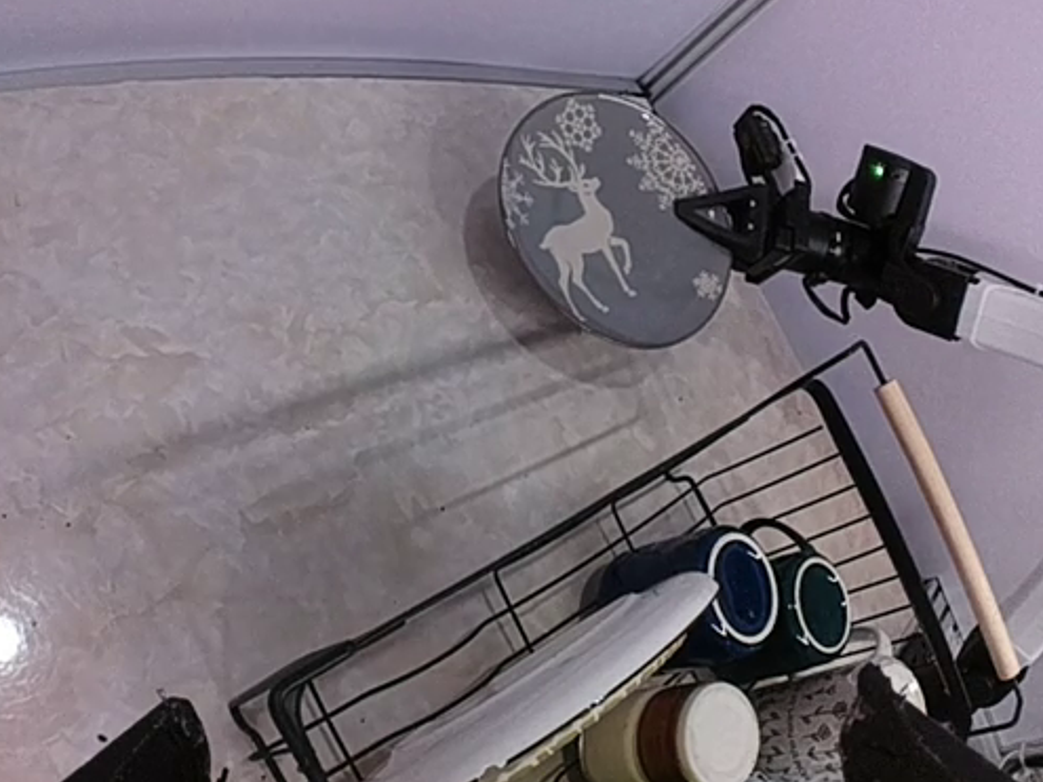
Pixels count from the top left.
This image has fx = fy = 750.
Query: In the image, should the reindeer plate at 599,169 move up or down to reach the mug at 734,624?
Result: Down
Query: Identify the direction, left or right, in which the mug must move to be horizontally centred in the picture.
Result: Left
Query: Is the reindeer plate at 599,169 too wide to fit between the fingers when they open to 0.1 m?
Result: Yes
